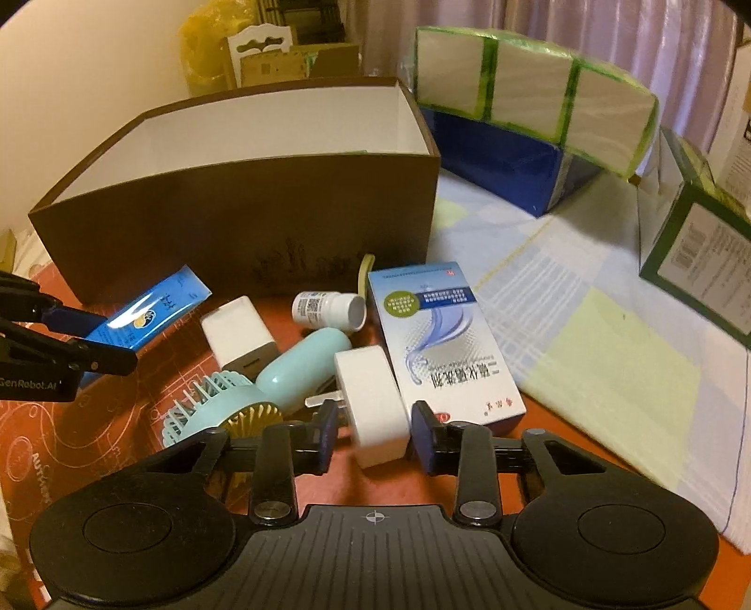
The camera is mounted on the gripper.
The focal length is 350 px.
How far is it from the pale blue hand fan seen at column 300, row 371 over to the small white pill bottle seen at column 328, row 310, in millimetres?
~50 mm
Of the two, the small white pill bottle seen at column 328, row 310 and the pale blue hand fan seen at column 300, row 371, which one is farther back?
The small white pill bottle is further.
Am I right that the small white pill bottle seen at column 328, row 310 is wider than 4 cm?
no
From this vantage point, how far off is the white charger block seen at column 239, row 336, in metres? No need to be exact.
Around 0.22 m.
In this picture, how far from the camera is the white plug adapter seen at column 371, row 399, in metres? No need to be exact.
About 0.17 m.
